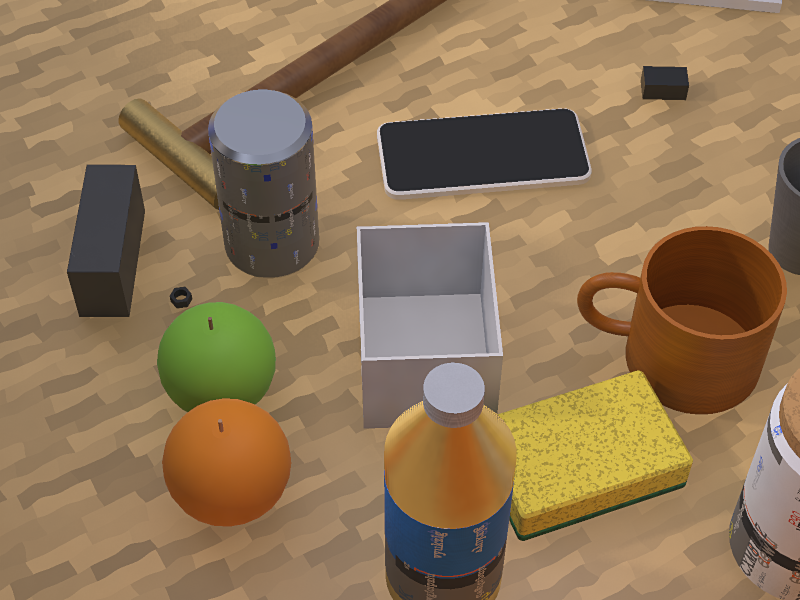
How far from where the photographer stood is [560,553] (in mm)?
888

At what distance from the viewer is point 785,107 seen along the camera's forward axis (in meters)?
1.118

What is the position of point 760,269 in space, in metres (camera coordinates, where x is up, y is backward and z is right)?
(0.019, -0.937, 0.228)

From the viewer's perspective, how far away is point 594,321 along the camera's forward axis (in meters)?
0.959

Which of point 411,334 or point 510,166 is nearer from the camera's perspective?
point 411,334

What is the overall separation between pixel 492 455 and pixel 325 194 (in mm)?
364

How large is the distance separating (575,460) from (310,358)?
0.634 ft

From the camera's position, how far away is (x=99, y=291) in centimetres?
97.3

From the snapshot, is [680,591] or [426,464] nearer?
[426,464]

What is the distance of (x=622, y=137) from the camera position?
1.098 meters

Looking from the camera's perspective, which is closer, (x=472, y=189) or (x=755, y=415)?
(x=755, y=415)

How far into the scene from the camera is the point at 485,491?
75.1cm

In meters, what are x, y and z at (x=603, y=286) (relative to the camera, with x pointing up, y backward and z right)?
(0.008, -0.929, 0.128)

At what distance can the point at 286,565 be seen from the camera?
0.882m

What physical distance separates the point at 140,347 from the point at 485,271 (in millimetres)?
234

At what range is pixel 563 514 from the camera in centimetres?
88.3

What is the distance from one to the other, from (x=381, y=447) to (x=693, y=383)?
0.654 feet
